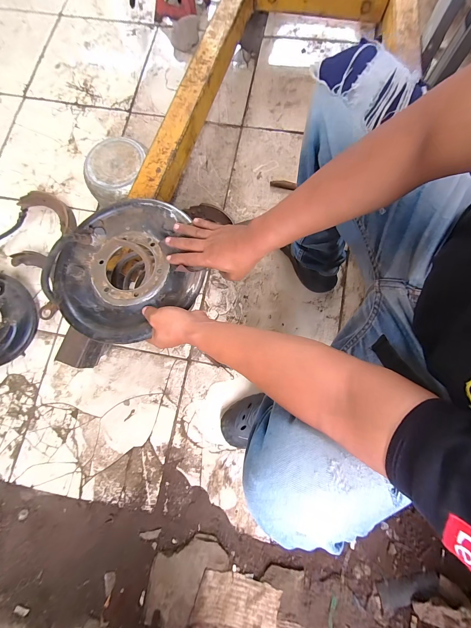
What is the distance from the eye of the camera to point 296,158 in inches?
32.02

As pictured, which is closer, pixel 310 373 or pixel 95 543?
pixel 310 373

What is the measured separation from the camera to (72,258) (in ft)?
1.534

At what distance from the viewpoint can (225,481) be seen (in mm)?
648

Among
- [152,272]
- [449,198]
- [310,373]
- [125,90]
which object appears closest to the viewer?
[310,373]

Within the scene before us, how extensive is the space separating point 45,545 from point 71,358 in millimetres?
510

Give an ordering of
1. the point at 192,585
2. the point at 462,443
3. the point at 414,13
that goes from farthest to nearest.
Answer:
the point at 414,13
the point at 192,585
the point at 462,443

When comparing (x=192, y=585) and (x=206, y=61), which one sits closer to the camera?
(x=192, y=585)

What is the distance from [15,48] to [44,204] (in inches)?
26.67

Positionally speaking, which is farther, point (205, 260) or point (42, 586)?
point (42, 586)

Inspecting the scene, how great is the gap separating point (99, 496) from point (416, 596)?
77.9 cm

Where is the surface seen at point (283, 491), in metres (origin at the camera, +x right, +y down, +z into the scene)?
(0.043, 0.156, 0.217)

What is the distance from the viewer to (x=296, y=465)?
22.4cm

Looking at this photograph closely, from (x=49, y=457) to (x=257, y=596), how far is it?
2.037ft

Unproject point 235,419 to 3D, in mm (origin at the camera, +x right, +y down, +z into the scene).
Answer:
(3, 266, 630)

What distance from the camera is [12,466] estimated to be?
68.3 cm

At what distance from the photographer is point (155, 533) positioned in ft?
2.092

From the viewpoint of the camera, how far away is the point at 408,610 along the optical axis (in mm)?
539

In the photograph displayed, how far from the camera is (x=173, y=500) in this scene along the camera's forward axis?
2.144ft

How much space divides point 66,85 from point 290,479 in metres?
1.349

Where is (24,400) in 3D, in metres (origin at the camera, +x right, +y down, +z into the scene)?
(-0.586, 0.242, 0.719)

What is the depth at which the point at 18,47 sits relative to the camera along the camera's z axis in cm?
94.8

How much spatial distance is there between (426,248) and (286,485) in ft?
1.157
